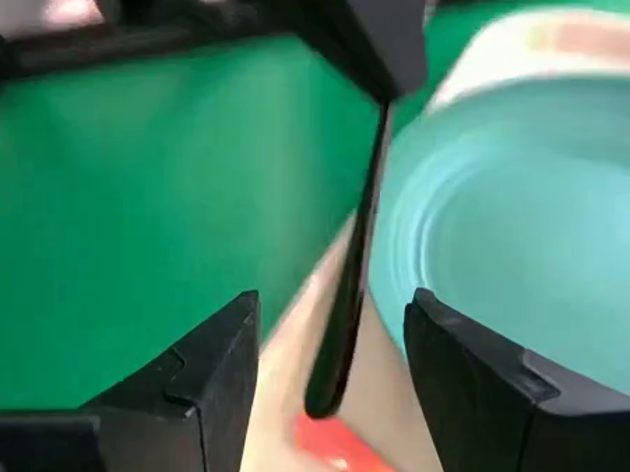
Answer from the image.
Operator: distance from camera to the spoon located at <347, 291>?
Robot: about 24 centimeters
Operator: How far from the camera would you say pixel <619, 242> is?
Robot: about 25 centimeters
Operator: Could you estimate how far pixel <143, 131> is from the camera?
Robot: about 36 centimeters
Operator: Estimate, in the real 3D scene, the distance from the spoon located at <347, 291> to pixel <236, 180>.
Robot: about 12 centimeters
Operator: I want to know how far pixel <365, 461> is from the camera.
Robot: about 20 centimeters
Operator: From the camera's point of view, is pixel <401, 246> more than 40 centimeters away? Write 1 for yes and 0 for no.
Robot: 0
